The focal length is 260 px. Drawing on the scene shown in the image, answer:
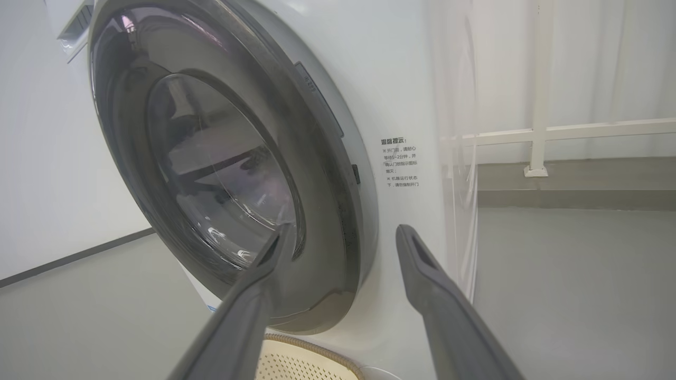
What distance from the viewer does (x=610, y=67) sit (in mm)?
806

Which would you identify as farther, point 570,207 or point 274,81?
point 570,207

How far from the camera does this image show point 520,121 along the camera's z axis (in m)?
0.993

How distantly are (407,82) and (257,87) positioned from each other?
119mm

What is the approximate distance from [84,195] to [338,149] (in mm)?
1861

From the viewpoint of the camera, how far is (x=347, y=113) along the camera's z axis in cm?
23.6

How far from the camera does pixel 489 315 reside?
617 millimetres

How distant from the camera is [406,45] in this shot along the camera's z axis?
0.187 m

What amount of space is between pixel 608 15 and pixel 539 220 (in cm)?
69.2

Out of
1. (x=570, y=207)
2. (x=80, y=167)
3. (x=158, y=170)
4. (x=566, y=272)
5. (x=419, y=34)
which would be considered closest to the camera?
(x=419, y=34)

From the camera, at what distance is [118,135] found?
15.19 inches

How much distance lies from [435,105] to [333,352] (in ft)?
1.470

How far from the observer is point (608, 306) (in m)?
0.554

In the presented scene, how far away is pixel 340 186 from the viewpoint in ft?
0.731

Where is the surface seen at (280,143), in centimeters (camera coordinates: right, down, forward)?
(-5.0, -5.9, 22.9)

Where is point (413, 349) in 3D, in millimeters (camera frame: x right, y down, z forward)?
(107, 195, 360)

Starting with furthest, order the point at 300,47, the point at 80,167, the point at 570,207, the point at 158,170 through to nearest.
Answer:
the point at 80,167, the point at 570,207, the point at 158,170, the point at 300,47

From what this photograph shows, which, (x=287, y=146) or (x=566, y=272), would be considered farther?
(x=566, y=272)

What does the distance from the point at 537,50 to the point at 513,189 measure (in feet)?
1.585

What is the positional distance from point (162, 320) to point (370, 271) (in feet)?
3.024

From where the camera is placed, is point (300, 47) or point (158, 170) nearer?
point (300, 47)

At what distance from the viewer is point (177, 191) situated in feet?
1.590

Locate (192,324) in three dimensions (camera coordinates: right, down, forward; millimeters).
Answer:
(-467, 368, 827)
